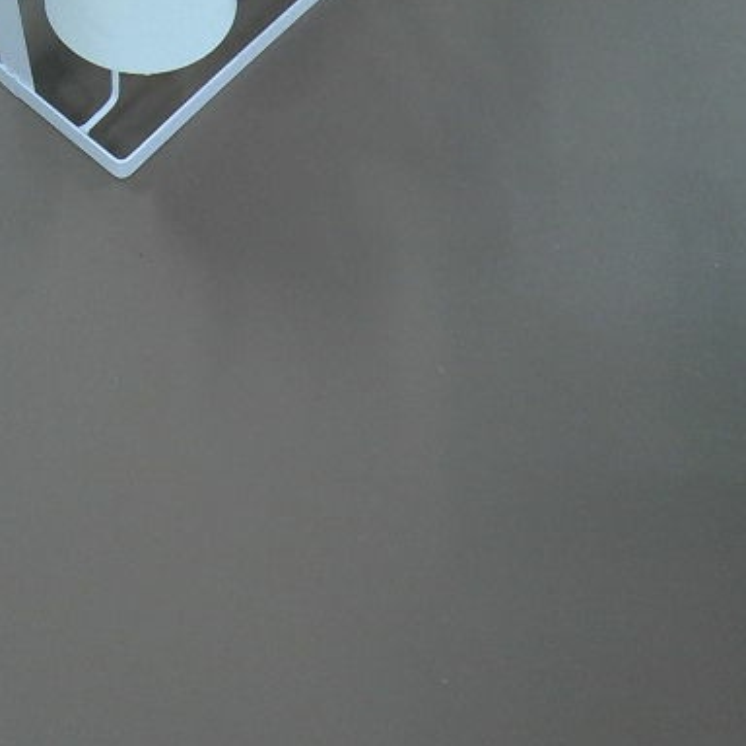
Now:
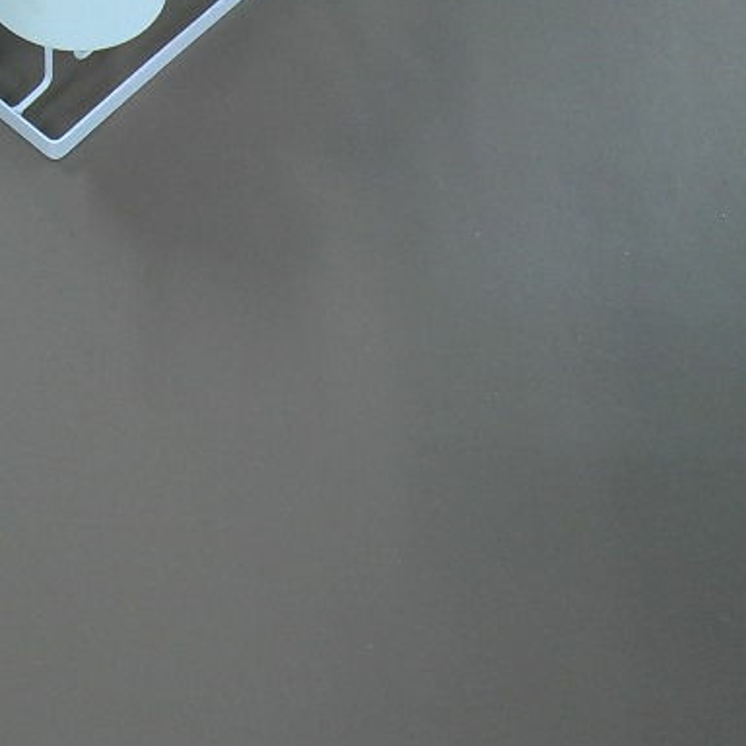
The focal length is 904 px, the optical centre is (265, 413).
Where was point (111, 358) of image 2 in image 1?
[179, 381]
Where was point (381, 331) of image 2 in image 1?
[455, 350]
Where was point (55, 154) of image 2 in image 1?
[122, 173]
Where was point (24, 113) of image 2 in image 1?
[90, 132]
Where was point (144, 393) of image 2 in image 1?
[212, 417]
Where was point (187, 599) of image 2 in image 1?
[256, 629]
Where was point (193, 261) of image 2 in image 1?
[261, 280]
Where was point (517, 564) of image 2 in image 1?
[599, 595]
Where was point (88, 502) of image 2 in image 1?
[156, 529]
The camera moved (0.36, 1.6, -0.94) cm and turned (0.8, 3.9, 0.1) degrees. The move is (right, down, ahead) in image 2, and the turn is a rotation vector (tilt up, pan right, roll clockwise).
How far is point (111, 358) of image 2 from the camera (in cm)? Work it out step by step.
Match in image 1: (179, 381)
Lens distortion: small
Corrected for the turn = (179, 381) rotated by (-0.8, -3.9, -0.1) degrees = (116, 394)
Disparity in y = 394 - 358 = 36 px
Pixels from centre = 394 - 413 = -19 px
Depth = (focal length * move down - pixels from centre * move ahead) / disparity = (904 * 1.6 - (-19) * (-0.94)) / 36 = (1446.4 - 17.86) / 36 = 1428.54 / 36 = 39.7 cm
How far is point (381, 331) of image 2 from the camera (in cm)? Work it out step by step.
Match in image 1: (455, 350)
Lens distortion: small
Corrected for the turn = (455, 350) rotated by (-0.8, -3.9, -0.1) degrees = (391, 363)
Disparity in y = 363 - 331 = 32 px
Pixels from centre = 363 - 413 = -50 px
Depth = (focal length * move down - pixels from centre * move ahead) / disparity = (904 * 1.6 - (-50) * (-0.94)) / 32 = (1446.4 - 47) / 32 = 1399.4 / 32 = 43.7 cm
